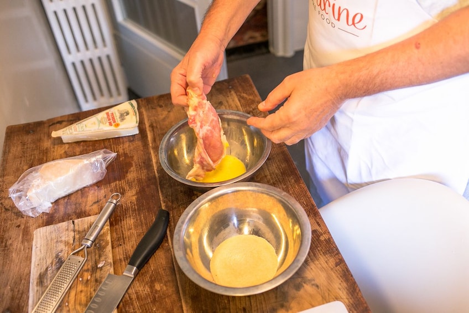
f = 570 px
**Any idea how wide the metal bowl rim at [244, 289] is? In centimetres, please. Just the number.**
22.2

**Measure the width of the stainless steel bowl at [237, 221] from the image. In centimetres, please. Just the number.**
23.8

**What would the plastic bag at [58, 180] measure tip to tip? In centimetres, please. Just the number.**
21.7

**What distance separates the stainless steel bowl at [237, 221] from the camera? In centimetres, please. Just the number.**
102.5

